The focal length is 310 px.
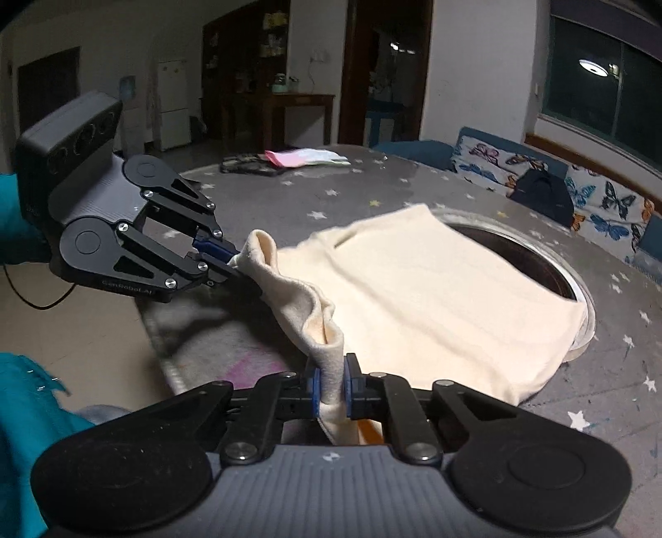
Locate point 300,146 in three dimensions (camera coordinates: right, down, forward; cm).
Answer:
(-33.1, -148.5, 301.1)

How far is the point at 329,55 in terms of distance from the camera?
7.502 feet

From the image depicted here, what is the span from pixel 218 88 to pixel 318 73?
6.320 feet

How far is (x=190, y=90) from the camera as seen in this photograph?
11.768 feet

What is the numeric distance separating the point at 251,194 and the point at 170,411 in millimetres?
453

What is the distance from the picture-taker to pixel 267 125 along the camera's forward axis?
2262 millimetres

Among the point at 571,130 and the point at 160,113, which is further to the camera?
the point at 160,113

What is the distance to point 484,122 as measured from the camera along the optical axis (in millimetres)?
1709

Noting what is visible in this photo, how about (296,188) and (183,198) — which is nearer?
(183,198)

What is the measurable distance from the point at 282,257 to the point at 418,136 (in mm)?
2273

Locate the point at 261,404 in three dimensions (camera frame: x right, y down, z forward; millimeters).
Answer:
(-20, 33, 80)

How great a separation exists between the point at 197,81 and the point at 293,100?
2649 millimetres

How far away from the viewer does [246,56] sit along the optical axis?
301.1 centimetres

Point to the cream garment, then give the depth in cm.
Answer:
(435, 298), 27.7 cm

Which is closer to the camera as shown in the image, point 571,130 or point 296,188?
point 296,188

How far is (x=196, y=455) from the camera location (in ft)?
0.171

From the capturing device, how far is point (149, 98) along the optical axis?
3.304 metres

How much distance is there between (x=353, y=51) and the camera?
2163 mm
